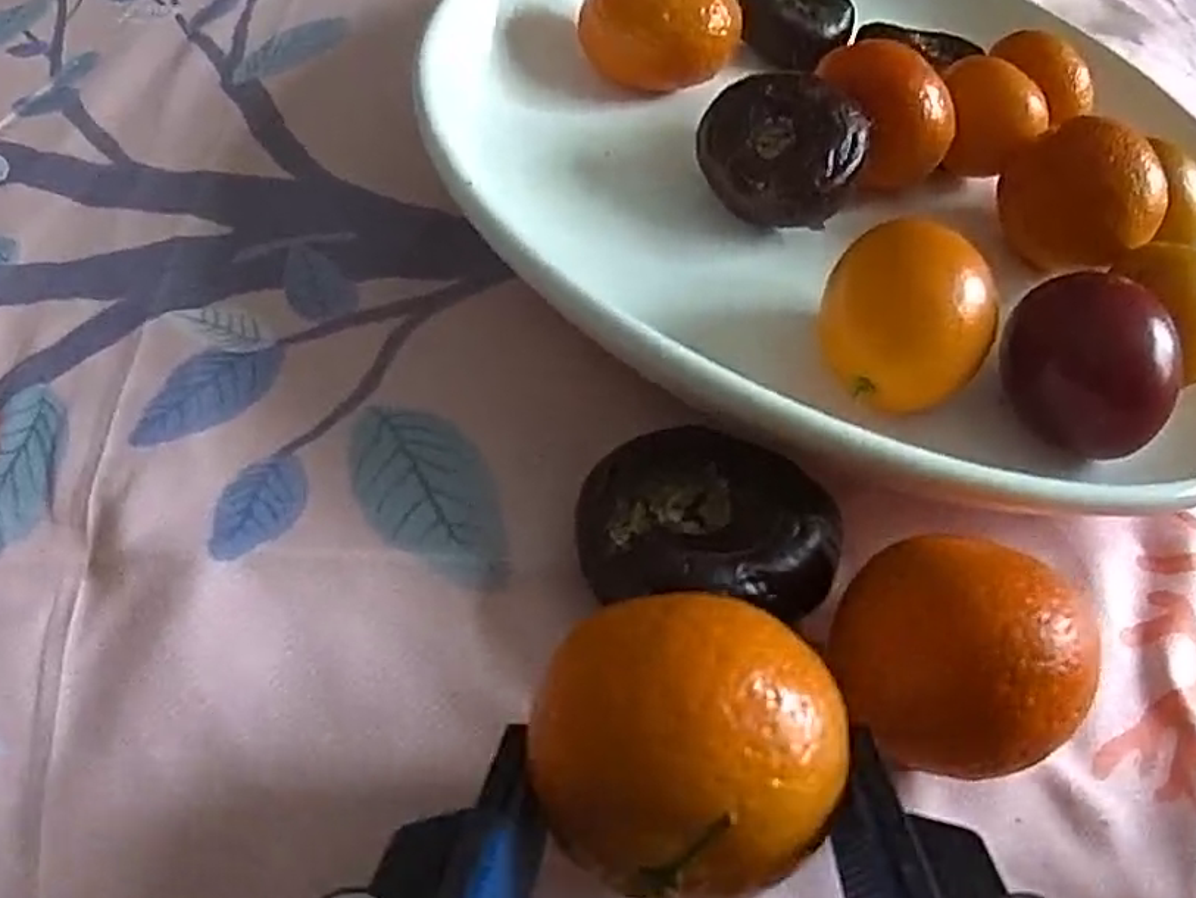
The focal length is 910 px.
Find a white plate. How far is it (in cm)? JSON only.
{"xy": [581, 183], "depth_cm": 20.7}
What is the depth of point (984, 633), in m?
0.125
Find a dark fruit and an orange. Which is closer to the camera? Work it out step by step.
Dark fruit: pixel (1089, 342), depth ≈ 16.5 cm
Orange: pixel (687, 727), depth ≈ 9.6 cm
Compare the depths: 9.6 < 16.5
Closer to the camera: orange
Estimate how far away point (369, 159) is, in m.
0.211
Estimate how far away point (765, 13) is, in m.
0.247
